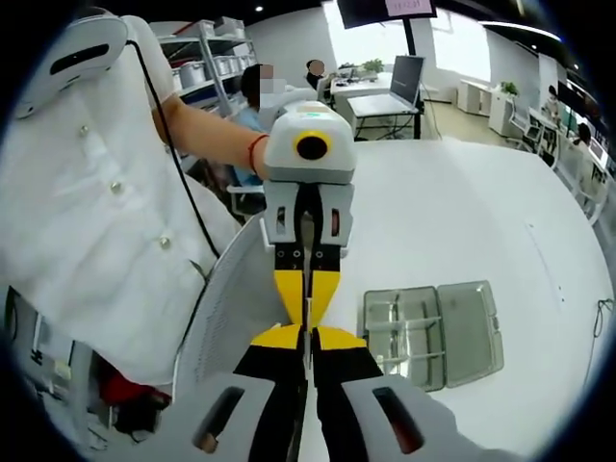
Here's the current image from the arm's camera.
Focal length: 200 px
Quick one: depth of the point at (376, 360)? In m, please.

Estimated at 0.249 meters.

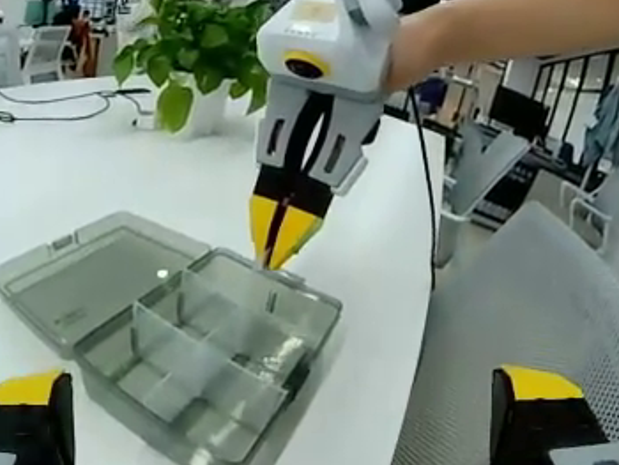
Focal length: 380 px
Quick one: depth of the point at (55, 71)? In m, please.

Estimated at 2.211 meters.

